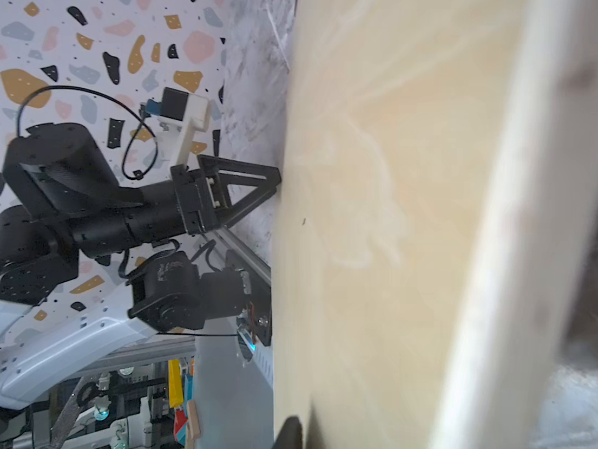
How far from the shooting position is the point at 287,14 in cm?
46.7

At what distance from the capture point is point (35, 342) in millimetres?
472

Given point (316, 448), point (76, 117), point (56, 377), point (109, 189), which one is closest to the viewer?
point (316, 448)

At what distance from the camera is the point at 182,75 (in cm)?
75.6

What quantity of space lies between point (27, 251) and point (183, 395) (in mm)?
679

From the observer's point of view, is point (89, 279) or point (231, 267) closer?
point (231, 267)

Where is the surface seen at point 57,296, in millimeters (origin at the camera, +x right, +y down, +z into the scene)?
(-457, 129, 757)

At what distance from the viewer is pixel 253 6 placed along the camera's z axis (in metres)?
0.567

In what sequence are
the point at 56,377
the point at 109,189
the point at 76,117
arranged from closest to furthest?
1. the point at 109,189
2. the point at 56,377
3. the point at 76,117

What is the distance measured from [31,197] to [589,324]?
0.420 meters

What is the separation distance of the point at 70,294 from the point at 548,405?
0.819 m

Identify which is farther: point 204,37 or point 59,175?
point 204,37

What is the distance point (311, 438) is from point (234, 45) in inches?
25.60

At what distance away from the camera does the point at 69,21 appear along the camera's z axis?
0.669m

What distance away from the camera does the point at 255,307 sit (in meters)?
0.520

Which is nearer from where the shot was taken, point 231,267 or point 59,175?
point 59,175

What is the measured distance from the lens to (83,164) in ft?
1.108

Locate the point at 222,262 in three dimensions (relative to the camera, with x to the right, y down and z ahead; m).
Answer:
(-0.136, 0.065, 0.685)

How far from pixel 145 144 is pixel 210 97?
0.511ft

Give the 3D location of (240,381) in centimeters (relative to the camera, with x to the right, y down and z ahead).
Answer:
(-9.2, 23.6, 60.3)

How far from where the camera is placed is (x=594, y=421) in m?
0.162

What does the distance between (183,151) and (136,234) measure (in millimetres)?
90

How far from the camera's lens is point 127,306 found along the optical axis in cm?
47.3
